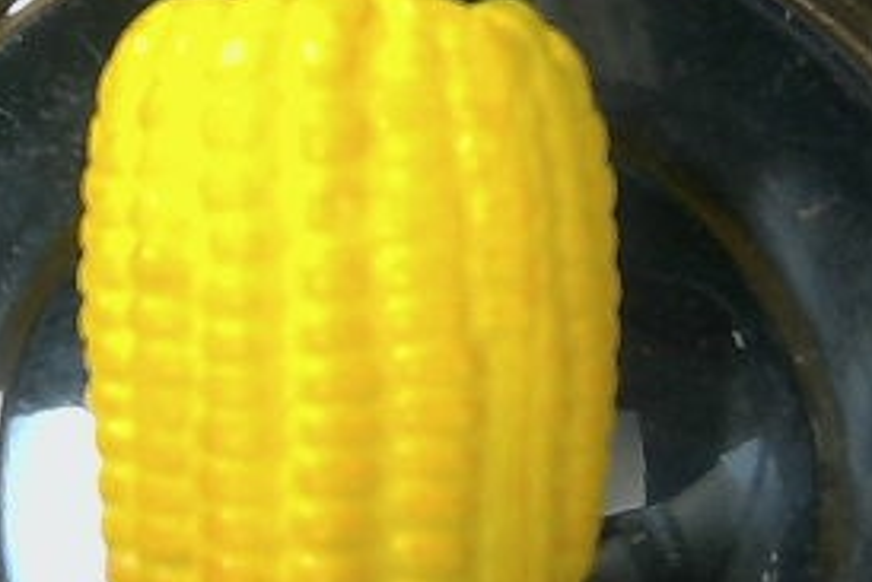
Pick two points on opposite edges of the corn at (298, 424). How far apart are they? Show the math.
Actual size ~ 4.9 cm
Opposite edges: (100, 424), (609, 424)
Size in pixels = 609 - 100 = 509 px
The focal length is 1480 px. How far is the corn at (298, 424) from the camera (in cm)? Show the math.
Distance = focal length * actual size / size in pixels = 1480 * 4.9 / 509 = 14.2 cm
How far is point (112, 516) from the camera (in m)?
0.144
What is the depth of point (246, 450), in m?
0.135
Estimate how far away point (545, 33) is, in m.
0.144
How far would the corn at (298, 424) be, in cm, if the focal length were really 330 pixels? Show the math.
Distance = focal length * actual size / size in pixels = 330 * 4.9 / 509 = 3.2 cm
